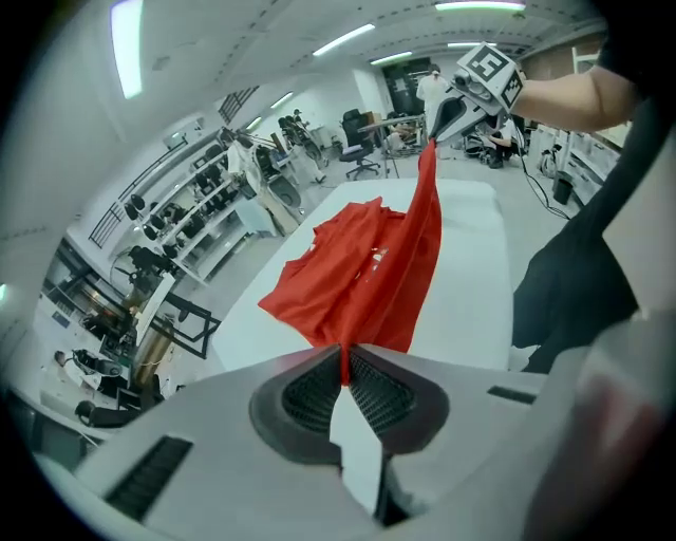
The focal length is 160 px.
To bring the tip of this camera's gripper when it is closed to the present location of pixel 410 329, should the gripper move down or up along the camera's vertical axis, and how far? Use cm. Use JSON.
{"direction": "down", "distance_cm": 4.2}

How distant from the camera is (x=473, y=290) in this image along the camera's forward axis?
22.9 cm

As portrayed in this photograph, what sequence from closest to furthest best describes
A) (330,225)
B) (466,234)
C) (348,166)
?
(466,234)
(330,225)
(348,166)

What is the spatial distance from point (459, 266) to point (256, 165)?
2092mm

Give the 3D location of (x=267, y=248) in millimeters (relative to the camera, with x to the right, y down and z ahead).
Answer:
(-1062, -264, 2175)

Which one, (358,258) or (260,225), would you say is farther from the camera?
(260,225)

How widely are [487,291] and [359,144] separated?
10.103 feet

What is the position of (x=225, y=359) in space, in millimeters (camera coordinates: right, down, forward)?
(-284, 228, 308)

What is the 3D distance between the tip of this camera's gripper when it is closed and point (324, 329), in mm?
172

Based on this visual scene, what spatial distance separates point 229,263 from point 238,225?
36.86 inches

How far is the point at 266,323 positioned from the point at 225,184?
2.820 meters

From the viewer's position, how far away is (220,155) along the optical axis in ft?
5.951

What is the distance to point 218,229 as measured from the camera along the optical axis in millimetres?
3192

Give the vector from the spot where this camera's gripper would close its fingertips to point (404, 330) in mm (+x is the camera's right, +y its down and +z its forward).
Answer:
(85, 41, 110)

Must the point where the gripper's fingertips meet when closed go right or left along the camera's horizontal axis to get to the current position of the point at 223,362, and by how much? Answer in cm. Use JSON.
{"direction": "left", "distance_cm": 29.7}

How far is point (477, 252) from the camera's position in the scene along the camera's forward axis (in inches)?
10.47

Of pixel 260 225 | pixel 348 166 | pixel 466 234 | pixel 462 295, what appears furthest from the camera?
pixel 348 166

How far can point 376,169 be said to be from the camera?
2.644 metres

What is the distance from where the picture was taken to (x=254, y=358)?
0.290 metres

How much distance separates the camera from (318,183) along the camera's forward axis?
10.567ft

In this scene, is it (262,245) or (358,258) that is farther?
(262,245)

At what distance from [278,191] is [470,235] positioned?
6.479 ft

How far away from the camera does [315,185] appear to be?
3197 millimetres

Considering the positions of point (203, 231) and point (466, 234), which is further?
point (203, 231)

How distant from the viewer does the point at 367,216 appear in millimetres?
388

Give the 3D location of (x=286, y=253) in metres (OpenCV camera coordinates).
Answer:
(-0.173, -0.045, 0.490)

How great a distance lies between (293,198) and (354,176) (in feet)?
4.645
